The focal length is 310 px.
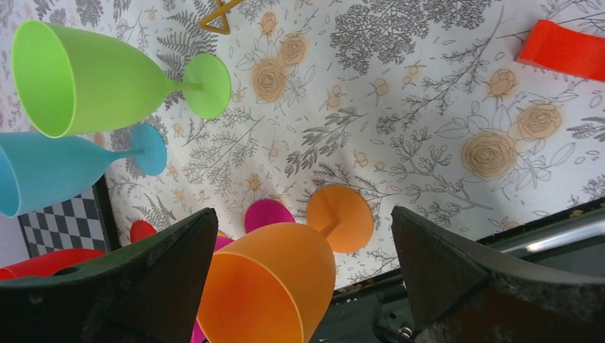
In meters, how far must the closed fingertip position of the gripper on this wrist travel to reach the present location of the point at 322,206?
0.182

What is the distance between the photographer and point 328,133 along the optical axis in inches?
12.28

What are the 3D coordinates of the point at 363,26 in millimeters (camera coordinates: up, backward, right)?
(133, -274, 52)

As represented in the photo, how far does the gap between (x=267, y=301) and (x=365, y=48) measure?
23.0 centimetres

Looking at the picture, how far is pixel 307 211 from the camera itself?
34.2 cm

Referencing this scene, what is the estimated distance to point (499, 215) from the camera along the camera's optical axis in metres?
0.258

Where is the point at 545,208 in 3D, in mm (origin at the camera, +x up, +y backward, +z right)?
(-26, -243, 191)

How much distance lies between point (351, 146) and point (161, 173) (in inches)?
11.27

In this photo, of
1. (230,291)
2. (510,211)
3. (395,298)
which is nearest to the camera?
(230,291)

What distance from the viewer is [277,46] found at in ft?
1.034

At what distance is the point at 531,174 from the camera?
0.242 m

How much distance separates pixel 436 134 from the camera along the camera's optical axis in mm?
267

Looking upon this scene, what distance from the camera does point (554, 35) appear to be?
204 mm

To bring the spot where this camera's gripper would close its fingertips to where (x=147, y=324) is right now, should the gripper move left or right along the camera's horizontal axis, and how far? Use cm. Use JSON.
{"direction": "left", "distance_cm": 4.2}

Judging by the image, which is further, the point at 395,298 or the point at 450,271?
the point at 395,298

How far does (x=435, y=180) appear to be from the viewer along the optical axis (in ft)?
0.904

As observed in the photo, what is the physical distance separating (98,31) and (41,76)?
0.757ft

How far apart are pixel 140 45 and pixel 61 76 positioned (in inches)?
6.57

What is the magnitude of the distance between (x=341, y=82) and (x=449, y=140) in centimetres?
11.1

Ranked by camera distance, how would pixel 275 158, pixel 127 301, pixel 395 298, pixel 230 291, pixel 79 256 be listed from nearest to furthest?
pixel 127 301 → pixel 230 291 → pixel 395 298 → pixel 275 158 → pixel 79 256

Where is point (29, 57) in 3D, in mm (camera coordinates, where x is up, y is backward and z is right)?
(92, -240, -216)

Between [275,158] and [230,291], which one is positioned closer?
[230,291]

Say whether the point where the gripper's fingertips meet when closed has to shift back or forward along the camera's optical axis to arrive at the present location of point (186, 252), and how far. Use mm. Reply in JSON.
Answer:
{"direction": "back", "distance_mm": 39}

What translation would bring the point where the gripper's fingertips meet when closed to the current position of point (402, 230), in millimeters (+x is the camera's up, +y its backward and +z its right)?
(-5, 18, 42)

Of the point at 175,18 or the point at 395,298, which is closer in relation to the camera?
the point at 395,298

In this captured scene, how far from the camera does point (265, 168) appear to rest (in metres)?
0.356

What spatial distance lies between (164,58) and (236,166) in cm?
16.6
